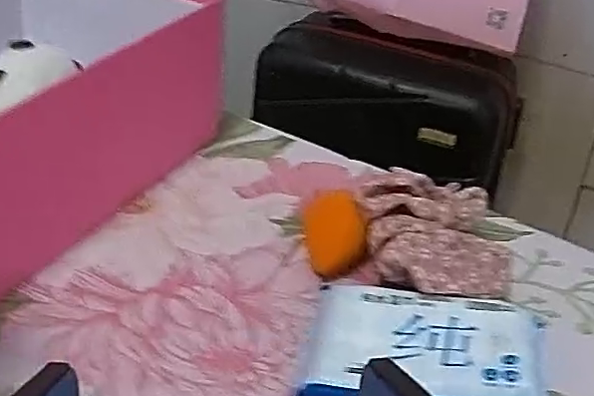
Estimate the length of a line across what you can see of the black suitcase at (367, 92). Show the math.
Physical span ≈ 36.5 cm
Edges: (258, 65), (515, 130)
Apparent span = sqrt((515 - 258)^2 + (130 - 65)^2) = 265 px
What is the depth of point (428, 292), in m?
0.38
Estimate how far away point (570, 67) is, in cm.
102.3
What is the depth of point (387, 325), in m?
0.37
